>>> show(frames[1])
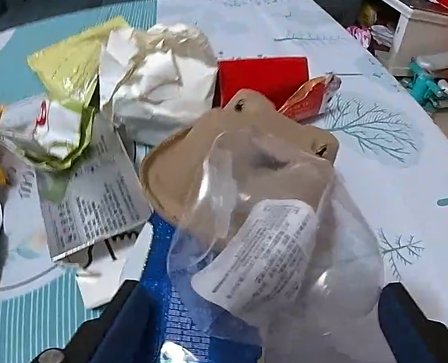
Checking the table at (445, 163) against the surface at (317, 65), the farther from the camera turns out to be the surface at (317, 65).
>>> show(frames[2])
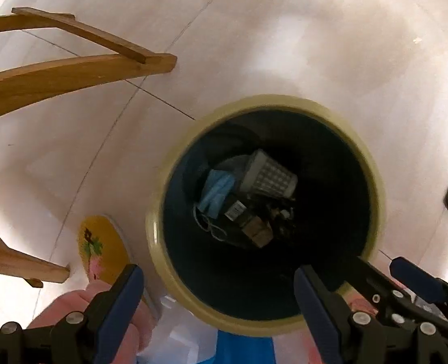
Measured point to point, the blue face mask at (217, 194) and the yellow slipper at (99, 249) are twenty-seven centimetres apart.
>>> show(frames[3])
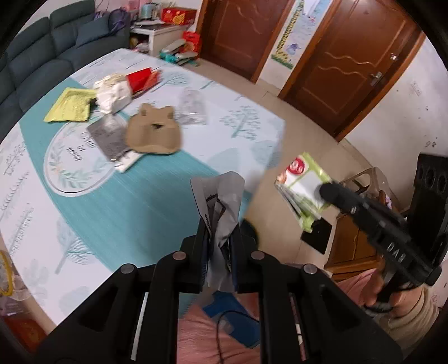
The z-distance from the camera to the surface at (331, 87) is one hundred seventy centimetres.
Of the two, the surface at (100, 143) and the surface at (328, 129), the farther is the surface at (328, 129).
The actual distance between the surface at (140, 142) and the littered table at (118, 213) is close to thirteen centimetres.
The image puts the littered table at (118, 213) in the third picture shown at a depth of twenty-five centimetres.
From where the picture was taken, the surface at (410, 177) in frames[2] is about fifty-six centimetres away.
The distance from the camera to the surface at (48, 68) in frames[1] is thirty centimetres.
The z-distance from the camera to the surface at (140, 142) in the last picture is twenty-nine centimetres.
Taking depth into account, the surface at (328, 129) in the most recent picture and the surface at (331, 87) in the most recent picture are sixty-three centimetres apart.
